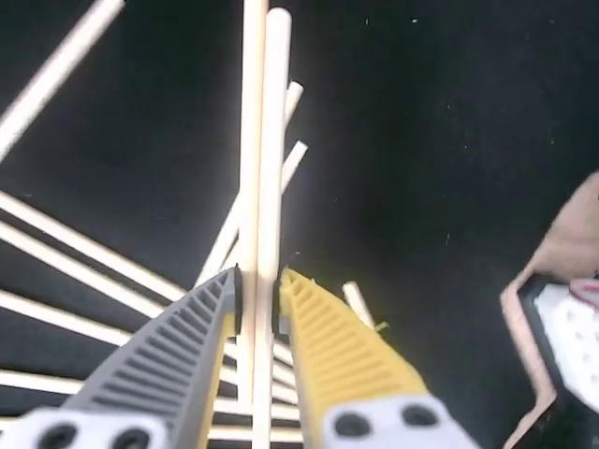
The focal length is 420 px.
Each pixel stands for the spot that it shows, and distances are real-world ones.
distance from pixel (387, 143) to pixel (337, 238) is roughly five centimetres
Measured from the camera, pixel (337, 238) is nineteen centimetres away.
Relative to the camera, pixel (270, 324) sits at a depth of fifteen centimetres.
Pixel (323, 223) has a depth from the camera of nineteen centimetres.
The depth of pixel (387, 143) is eighteen centimetres.
